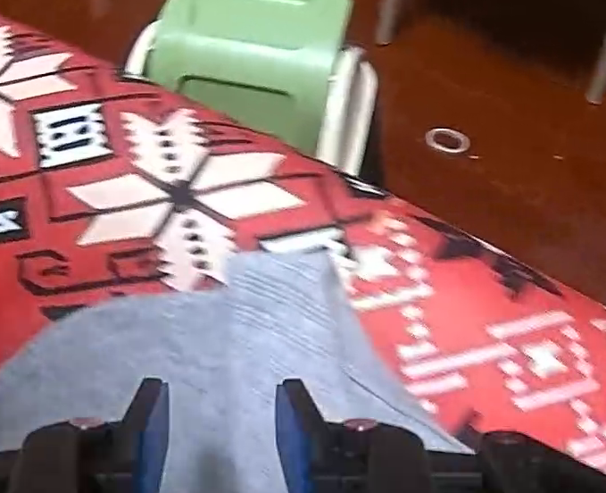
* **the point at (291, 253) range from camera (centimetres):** 27
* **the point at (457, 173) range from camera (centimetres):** 92
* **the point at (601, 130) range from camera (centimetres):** 97
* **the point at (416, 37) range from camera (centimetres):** 105
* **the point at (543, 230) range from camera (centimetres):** 88
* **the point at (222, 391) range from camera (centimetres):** 25
